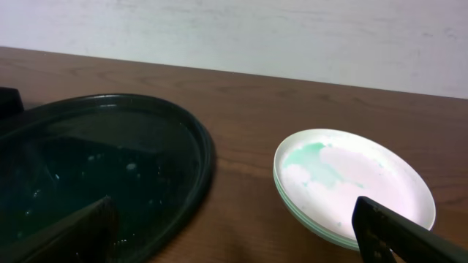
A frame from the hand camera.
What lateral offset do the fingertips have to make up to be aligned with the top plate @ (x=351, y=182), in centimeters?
It comes to 15.8 centimeters to the right.
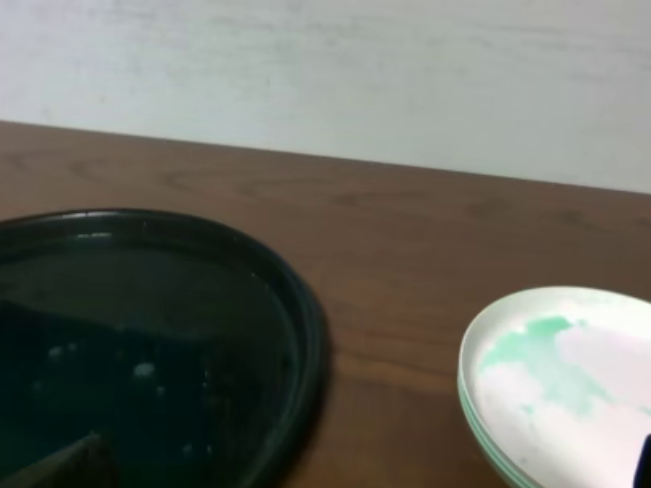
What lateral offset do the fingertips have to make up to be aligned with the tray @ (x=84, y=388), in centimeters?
It comes to 17.2 centimeters to the left.
